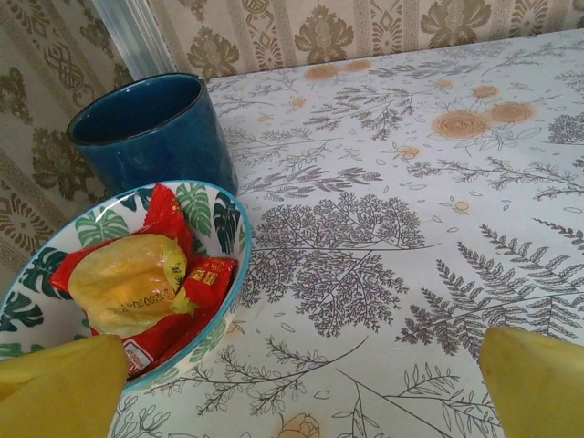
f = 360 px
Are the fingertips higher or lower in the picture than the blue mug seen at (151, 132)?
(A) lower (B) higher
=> A
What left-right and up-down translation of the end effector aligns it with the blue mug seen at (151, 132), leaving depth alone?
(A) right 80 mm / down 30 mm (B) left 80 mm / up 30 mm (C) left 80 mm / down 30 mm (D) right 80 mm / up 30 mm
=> B
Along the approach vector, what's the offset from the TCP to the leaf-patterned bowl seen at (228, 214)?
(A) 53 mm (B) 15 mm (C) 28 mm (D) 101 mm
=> D
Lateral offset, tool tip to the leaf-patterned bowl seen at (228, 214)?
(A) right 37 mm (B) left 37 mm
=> B
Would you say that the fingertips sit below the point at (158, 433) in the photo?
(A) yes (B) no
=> B
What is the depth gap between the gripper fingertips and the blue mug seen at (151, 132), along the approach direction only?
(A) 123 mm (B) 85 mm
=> A
